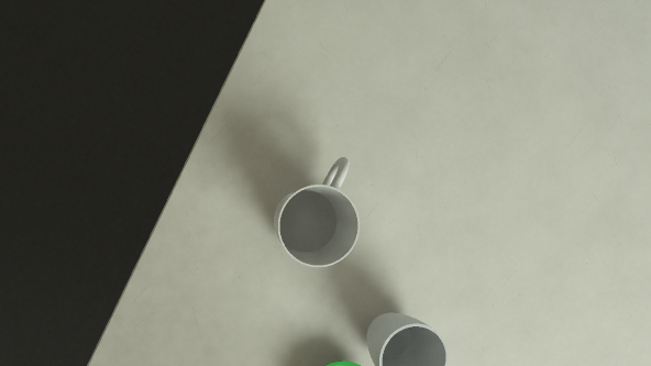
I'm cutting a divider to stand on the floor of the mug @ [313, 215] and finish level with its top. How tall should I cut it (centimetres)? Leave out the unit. 9.0
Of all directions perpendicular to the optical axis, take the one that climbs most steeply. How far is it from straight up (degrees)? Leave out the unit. 79
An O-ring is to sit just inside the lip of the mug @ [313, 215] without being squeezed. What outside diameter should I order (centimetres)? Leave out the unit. 7.6
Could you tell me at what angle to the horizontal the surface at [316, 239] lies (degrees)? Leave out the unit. 0
